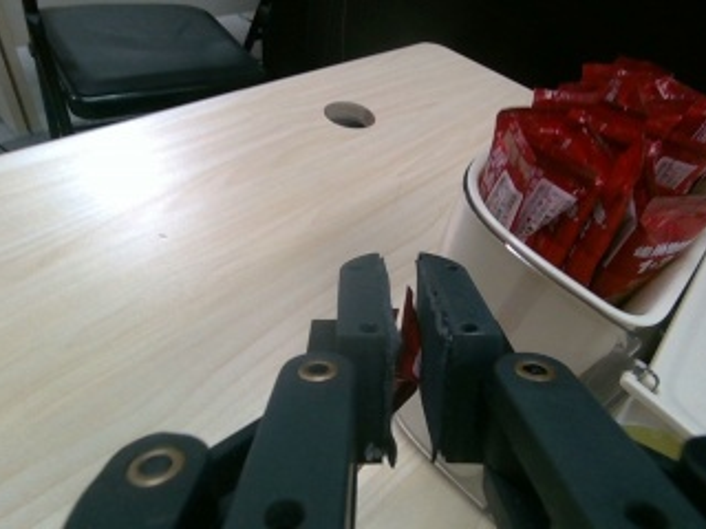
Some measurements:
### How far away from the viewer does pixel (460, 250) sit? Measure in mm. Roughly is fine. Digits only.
160

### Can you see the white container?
Yes

